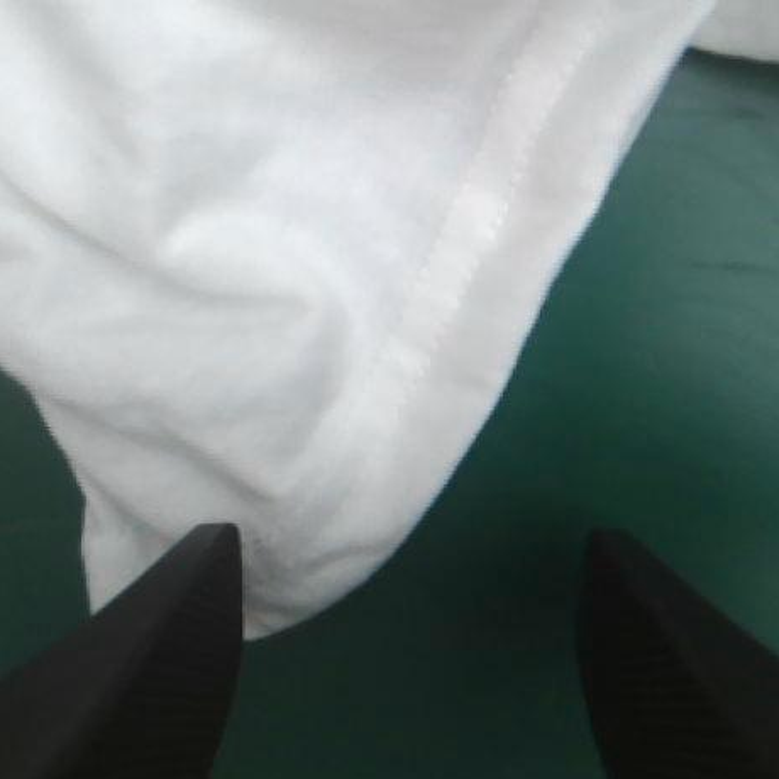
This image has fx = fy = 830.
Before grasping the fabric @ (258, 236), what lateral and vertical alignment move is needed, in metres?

Shift 0.022 meters left and 0.048 meters up.

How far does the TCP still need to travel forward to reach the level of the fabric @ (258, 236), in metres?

0.017 meters or so.

